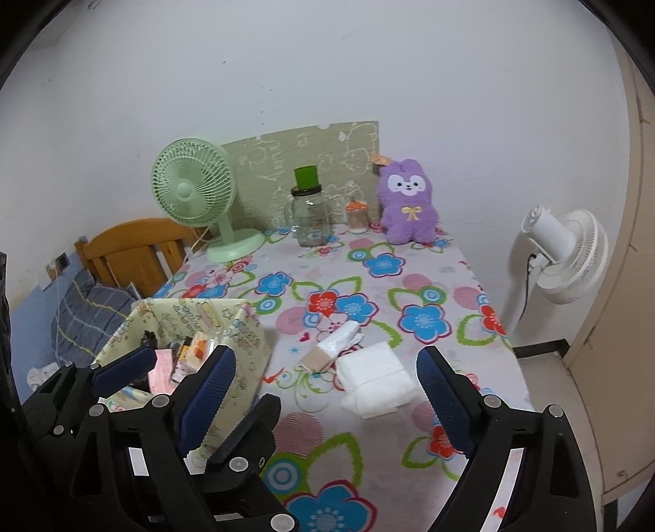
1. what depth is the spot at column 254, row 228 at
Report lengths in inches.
30 in
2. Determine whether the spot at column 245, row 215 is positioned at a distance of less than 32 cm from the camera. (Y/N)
N
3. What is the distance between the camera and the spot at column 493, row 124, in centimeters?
47 cm
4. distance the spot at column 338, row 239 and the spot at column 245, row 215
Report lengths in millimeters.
321 mm
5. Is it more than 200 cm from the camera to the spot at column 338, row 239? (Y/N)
N
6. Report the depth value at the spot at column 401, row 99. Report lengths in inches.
20 in
